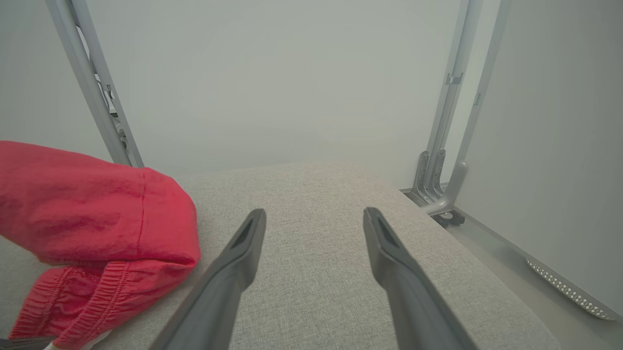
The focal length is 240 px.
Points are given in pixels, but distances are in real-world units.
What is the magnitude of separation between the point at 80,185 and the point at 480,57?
1006 mm

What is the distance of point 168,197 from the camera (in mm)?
242

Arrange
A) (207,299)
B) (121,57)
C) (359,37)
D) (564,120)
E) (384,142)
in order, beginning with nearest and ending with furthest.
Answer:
(207,299)
(564,120)
(121,57)
(359,37)
(384,142)

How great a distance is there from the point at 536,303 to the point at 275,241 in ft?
2.475

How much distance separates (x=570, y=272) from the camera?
52.7 centimetres

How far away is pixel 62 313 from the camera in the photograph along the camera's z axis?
0.166 m

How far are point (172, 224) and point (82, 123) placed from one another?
0.655 m

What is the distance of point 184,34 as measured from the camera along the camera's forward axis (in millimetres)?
579

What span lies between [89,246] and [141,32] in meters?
0.625

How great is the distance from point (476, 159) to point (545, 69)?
0.914ft

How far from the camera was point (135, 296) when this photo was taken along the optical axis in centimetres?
18.0

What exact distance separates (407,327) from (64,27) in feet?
2.793

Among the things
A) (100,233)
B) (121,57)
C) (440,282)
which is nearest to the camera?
(100,233)

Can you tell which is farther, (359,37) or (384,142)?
(384,142)

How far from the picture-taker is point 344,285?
0.758ft

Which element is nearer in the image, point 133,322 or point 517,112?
point 133,322

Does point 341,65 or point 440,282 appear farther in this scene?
point 341,65

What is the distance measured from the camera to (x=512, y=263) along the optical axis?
72.7cm

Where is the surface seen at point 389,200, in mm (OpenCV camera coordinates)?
(123, 9, 379)

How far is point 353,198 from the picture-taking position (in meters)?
0.373

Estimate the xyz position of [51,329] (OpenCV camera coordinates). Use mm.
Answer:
(-187, 97, 159)

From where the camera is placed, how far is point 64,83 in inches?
21.90

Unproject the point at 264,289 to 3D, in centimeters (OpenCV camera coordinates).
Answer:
(-4.5, 8.9, 22.3)
